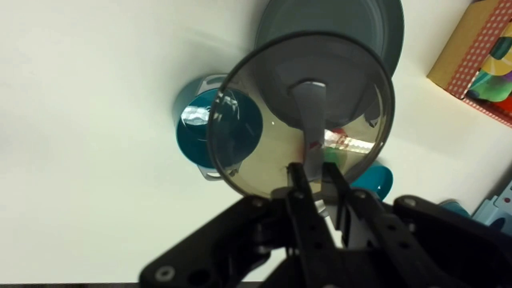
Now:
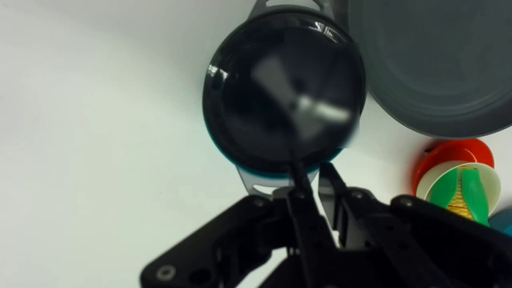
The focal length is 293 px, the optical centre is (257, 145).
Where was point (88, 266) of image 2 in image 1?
[97, 226]
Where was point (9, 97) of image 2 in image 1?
[34, 127]
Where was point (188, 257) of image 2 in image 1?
on the gripper
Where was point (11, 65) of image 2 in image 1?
[34, 107]
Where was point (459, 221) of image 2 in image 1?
on the gripper
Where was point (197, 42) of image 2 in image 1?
[159, 82]
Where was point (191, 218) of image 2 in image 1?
[164, 188]
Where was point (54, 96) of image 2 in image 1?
[66, 123]
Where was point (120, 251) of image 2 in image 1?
[118, 214]
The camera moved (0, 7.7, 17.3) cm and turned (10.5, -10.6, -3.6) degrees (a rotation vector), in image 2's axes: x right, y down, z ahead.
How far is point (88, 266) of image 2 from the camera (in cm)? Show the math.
Match in image 1: (97, 226)
Lens distortion: small
With the camera's turn undone = (97, 226) rotated by (-10.5, 10.6, 3.6) degrees = (148, 269)
Shift in x = 148 - 88 = 60 px
Pixels from centre = 148 - 257 = -109 px
Depth = (focal length * move right - pixels from centre * move ahead) / shift = (293 * 0 - (-109) * 17.3) / 60 = (0 - (-1885.7)) / 60 = 1885.7 / 60 = 31.4 cm
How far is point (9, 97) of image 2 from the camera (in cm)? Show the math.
Match in image 1: (34, 127)
Lens distortion: small
With the camera's turn undone = (34, 127) rotated by (-10.5, 10.6, 3.6) degrees = (109, 169)
Shift in x = 109 - 9 = 100 px
Pixels from centre = 109 - 257 = -148 px
Depth = (focal length * move right - pixels from centre * move ahead) / shift = (293 * 0 - (-148) * 17.3) / 100 = (0 - (-2560.4)) / 100 = 2560.4 / 100 = 25.6 cm
